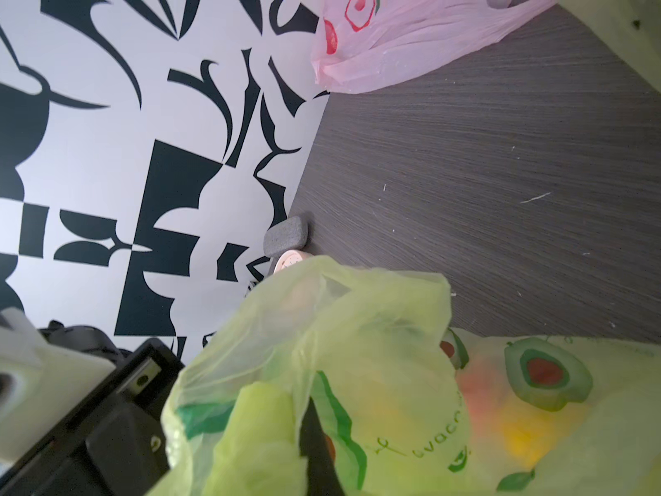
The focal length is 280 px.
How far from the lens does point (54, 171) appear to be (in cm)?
42.7

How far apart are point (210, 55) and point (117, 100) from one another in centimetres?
17.9

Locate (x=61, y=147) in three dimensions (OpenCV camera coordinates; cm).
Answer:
(-44.9, -15.6, 42.2)

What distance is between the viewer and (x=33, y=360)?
8.7 centimetres

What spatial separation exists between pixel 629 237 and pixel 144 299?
0.75 meters

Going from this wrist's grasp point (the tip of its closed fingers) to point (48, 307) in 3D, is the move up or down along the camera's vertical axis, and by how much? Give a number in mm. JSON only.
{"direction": "down", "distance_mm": 57}

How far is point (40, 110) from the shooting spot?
0.39 m

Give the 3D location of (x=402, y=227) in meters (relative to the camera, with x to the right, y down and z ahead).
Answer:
(0.096, -0.026, 0.391)

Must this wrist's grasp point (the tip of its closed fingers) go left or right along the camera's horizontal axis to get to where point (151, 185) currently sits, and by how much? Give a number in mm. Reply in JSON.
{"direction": "left", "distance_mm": 346}

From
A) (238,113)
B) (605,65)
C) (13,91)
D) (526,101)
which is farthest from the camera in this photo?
(238,113)

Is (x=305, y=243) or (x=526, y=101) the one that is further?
(x=305, y=243)

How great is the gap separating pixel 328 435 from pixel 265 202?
596 mm

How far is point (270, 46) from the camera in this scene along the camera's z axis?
546 mm

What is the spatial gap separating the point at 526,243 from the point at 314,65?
454 millimetres

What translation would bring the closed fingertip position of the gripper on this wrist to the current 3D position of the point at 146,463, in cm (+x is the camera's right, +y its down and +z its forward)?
(-7.1, 3.5, 1.7)

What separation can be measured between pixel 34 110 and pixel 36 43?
8.8 cm

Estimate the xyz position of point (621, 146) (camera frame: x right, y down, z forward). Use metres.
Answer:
(0.228, -0.075, 0.244)

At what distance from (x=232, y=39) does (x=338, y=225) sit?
383 millimetres

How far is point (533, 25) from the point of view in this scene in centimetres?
30.5

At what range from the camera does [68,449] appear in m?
0.11

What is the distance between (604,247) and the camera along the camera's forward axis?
243mm

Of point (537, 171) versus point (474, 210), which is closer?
point (537, 171)

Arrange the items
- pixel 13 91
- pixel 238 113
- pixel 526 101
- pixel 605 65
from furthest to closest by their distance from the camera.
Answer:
pixel 238 113
pixel 13 91
pixel 526 101
pixel 605 65

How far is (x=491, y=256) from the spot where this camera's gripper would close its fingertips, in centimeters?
27.4

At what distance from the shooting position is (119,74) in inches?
17.07

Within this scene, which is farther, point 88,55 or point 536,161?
point 88,55

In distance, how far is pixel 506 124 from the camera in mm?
311
